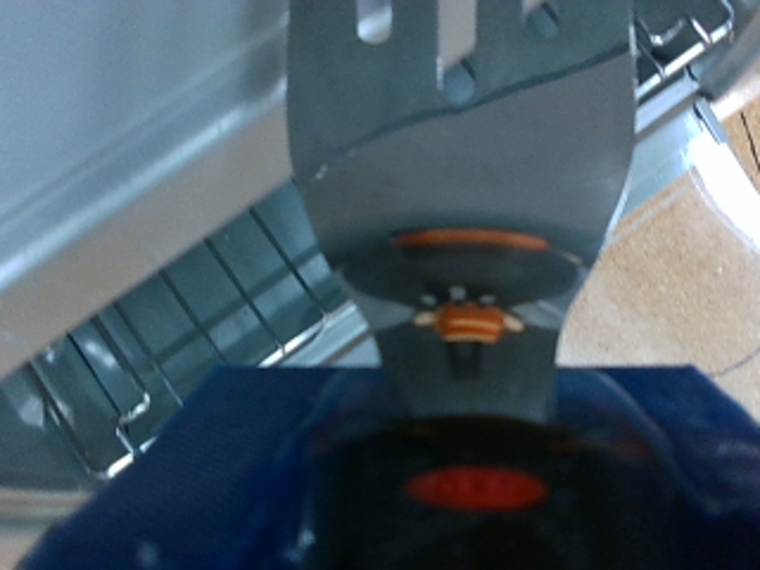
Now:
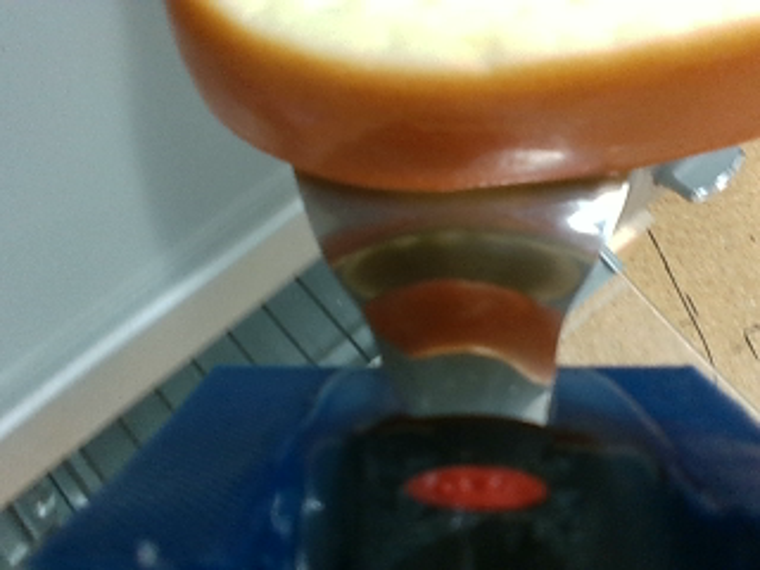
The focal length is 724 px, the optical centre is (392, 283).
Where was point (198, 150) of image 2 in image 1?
out of view
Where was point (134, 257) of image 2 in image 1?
[224, 32]
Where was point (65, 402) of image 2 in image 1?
[123, 222]
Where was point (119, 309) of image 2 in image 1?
[202, 104]
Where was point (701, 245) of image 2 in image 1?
out of view
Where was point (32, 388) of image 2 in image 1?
[80, 198]
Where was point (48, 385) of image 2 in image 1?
[103, 197]
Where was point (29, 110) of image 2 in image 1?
out of view
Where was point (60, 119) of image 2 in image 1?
out of view
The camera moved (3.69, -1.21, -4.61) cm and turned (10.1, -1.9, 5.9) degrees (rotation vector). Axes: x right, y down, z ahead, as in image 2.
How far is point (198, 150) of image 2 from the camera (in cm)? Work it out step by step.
In image 1: out of view, so can't triangulate
Depth ≈ 19.7 cm
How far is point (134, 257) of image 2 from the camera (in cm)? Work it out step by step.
In image 1: (224, 32)
Lens distortion: small
Without the rotation = (224, 32) rotated by (-10.1, 1.9, -5.9) degrees = (238, 185)
Parallax in x = 238 − 134 = 104 px
Pixels from centre = 238 − 392 = -154 px
Depth = (focal length × move right − pixels from centre × move ahead) / parallax = (724 × 3.69 − (-154) × (-4.61)) / 104 = (2671.56 − 709.94) / 104 = 1961.62 / 104 = 18.9 cm
